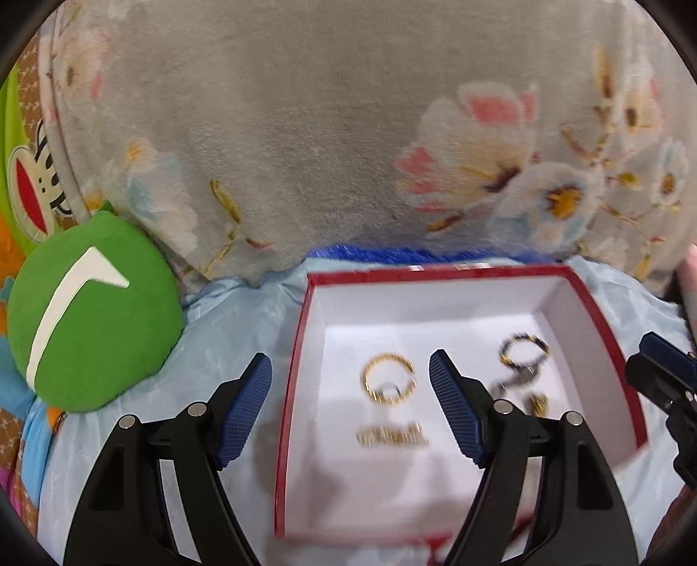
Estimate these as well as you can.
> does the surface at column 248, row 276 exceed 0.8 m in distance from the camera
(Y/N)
N
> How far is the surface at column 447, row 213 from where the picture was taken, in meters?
Depth: 0.330 m.
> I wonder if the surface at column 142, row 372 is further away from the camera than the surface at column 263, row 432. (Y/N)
Y
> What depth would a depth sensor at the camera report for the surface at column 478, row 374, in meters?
0.267 m, roughly.
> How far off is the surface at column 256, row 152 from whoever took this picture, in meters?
Around 0.266 m.
